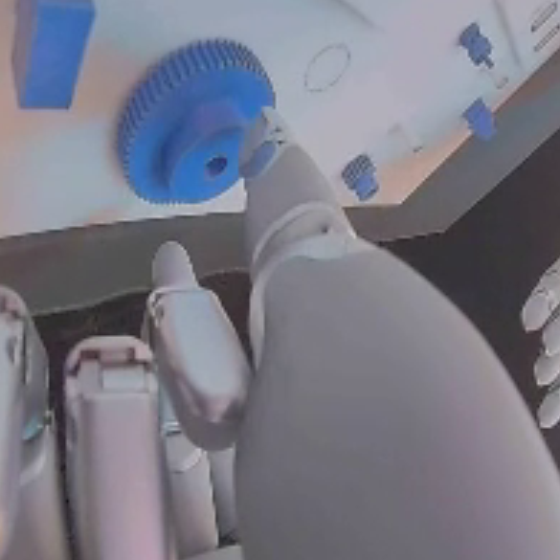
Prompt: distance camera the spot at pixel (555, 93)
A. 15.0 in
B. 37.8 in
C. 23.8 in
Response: A. 15.0 in

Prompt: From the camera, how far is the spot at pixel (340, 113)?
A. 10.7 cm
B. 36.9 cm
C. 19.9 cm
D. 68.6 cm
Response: C. 19.9 cm

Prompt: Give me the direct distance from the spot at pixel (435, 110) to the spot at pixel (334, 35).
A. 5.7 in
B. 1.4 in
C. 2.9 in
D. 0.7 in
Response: A. 5.7 in

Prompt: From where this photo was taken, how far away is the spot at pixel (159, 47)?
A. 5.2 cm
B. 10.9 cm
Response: B. 10.9 cm

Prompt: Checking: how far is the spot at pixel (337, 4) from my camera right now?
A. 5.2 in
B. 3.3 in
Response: A. 5.2 in

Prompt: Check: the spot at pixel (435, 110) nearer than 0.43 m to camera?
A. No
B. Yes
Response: B. Yes

